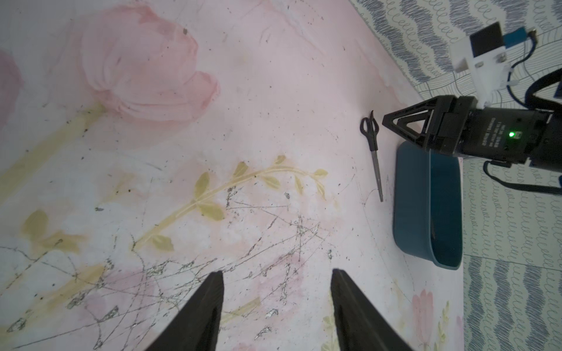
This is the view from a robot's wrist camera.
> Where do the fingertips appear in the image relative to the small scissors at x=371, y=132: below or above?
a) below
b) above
a)
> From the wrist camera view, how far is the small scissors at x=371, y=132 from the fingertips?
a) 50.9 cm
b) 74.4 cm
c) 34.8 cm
c)
